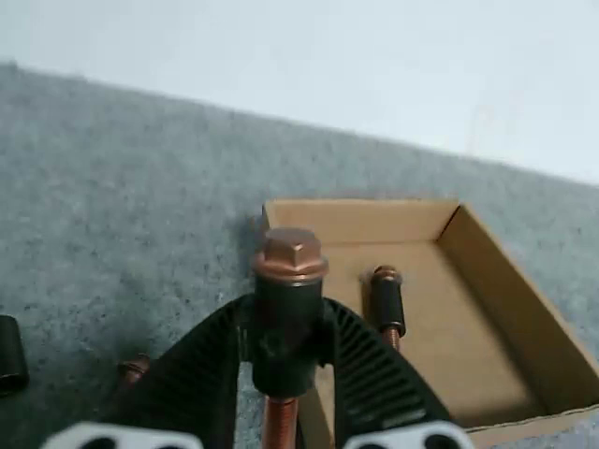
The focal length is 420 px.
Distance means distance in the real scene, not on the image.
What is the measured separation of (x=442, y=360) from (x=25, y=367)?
0.703ft

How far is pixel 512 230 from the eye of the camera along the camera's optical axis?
377 millimetres

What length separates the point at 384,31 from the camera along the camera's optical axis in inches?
15.31

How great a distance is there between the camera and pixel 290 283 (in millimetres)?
106

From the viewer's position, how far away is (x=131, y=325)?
0.733ft

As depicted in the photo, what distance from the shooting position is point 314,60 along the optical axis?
0.404 metres

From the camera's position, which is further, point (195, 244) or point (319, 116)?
point (319, 116)

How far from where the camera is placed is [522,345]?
0.260 meters

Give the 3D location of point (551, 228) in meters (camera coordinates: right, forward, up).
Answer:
(0.224, 0.393, -0.003)

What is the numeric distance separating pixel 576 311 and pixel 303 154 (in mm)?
254

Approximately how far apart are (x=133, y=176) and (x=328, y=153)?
0.583ft

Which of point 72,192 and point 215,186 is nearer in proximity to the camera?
point 72,192

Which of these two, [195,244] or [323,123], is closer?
[195,244]

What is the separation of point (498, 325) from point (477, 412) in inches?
2.71

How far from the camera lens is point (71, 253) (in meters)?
0.250

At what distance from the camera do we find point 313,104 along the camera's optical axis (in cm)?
43.2

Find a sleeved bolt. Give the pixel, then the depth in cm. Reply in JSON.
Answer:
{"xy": [287, 272], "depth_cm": 10.6}

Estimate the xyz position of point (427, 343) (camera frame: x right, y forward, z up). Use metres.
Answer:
(0.071, 0.256, -0.072)
